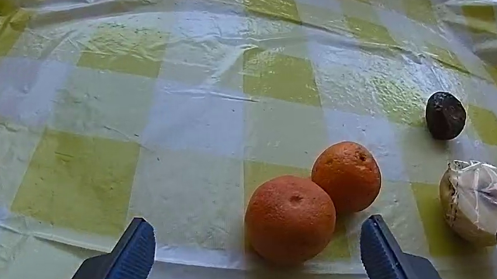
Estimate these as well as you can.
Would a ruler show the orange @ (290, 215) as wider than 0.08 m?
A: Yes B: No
B
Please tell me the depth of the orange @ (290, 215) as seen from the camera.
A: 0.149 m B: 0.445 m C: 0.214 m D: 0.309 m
A
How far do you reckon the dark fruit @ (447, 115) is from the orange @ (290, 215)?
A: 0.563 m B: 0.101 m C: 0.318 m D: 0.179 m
D
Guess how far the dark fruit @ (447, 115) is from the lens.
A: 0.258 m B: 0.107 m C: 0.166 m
A
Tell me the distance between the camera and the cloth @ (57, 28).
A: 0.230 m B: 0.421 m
A
